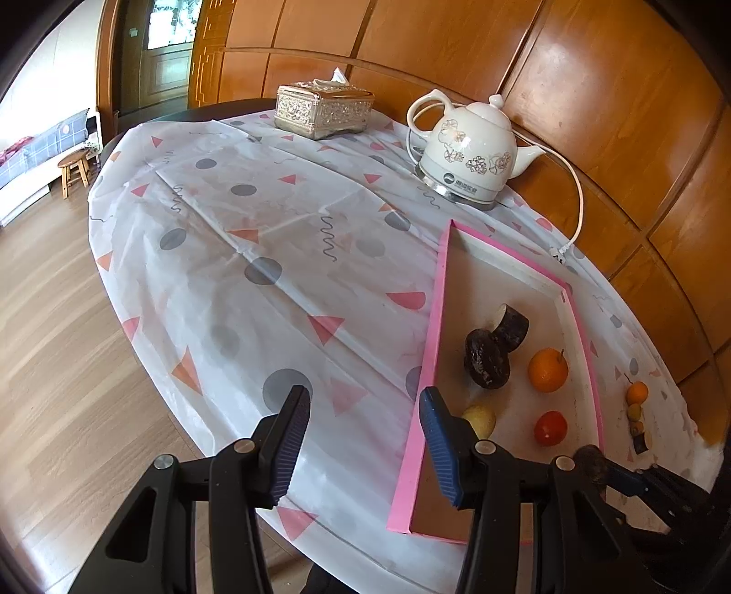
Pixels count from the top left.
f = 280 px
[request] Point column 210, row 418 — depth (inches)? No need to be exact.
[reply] 6
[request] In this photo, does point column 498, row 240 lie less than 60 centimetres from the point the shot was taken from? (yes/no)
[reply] yes
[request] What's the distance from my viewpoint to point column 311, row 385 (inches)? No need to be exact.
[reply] 7
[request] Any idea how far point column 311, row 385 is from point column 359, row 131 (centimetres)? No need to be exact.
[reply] 53
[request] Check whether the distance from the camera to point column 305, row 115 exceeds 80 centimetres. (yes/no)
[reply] no
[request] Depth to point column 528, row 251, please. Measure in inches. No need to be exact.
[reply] 13
